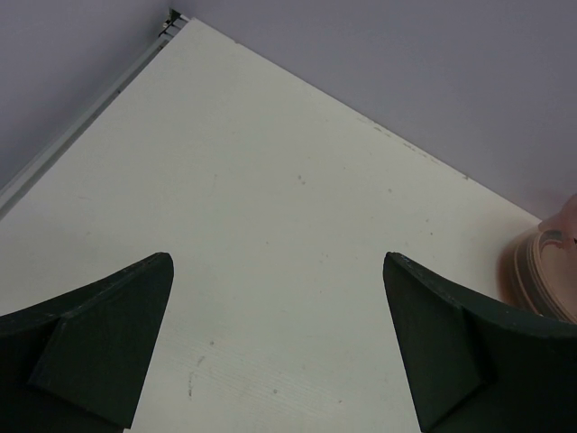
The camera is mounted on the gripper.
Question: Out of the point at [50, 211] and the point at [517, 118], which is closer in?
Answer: point at [50, 211]

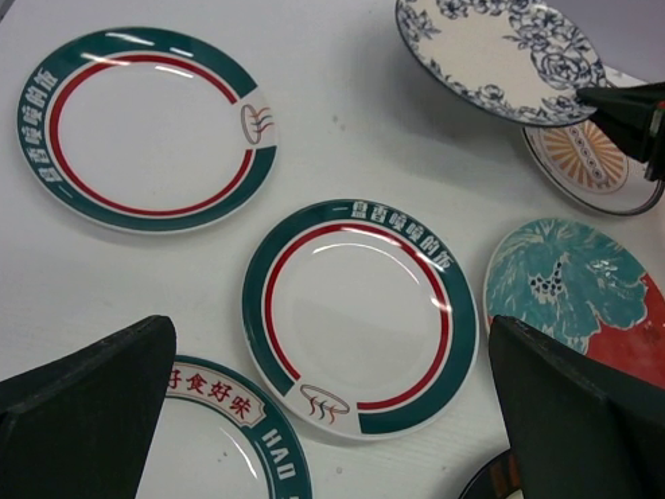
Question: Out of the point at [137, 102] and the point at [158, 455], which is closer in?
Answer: point at [158, 455]

